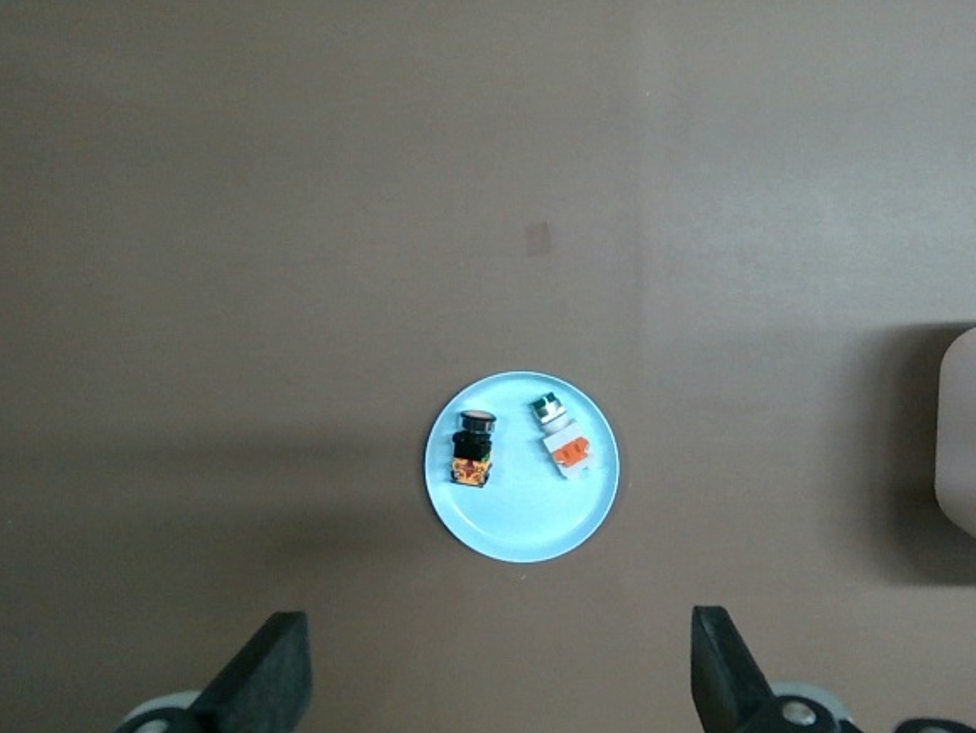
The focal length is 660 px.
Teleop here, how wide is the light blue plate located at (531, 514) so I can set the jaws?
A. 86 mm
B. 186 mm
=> B
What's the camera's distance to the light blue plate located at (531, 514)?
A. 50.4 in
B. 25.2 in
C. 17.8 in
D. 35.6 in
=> B
